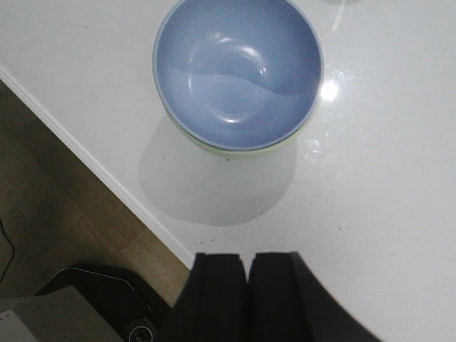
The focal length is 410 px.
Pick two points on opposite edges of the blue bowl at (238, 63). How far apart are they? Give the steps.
True span ≈ 13.5 cm
Opposite edges: (153, 67), (321, 67)
Span in pixels = 321 − 153 = 168 px
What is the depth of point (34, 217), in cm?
107.3
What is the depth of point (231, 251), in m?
0.35
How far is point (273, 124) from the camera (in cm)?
35.7
